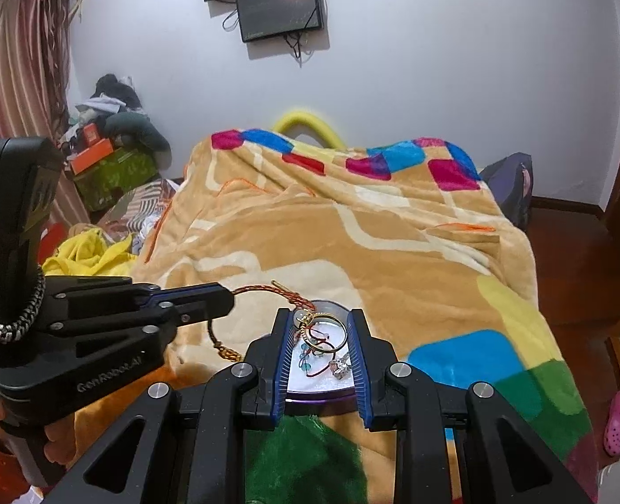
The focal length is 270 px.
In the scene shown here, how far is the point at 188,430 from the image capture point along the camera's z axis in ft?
0.20

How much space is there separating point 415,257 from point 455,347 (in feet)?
0.41

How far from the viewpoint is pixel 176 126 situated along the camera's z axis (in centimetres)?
142.1

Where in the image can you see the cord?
(263, 289)

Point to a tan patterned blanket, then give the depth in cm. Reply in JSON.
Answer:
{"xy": [369, 246], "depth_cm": 31.6}

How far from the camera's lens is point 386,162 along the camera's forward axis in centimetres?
65.1

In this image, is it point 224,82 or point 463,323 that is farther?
point 224,82

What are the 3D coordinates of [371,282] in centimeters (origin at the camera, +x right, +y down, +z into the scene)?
(6.4, 3.2, 28.2)

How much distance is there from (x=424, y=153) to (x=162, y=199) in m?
0.90

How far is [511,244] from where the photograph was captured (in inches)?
14.67

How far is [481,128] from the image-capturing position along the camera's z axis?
1080 mm

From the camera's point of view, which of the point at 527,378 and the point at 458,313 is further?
the point at 458,313

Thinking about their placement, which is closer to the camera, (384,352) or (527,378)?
(384,352)

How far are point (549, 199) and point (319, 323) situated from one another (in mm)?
1795

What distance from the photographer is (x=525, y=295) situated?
0.34 metres

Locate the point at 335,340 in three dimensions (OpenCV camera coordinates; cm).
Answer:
(2.0, 7.1, 21.2)

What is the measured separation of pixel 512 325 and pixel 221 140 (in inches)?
27.71

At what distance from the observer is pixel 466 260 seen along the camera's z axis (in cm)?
31.4

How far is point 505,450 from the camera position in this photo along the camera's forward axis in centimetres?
4.3
